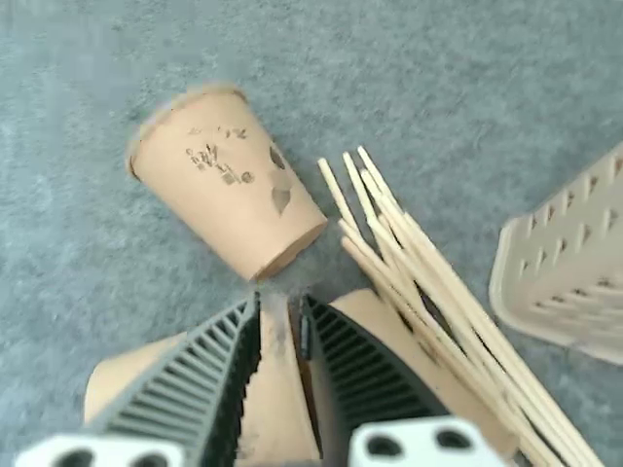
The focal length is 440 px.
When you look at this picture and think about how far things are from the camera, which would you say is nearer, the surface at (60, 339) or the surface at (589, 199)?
The surface at (589, 199)
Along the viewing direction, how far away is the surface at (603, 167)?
18.2 centimetres
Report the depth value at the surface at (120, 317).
24.1 centimetres
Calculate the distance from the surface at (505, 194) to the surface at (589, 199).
8.7 centimetres
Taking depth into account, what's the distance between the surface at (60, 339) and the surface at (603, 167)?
26.9 centimetres
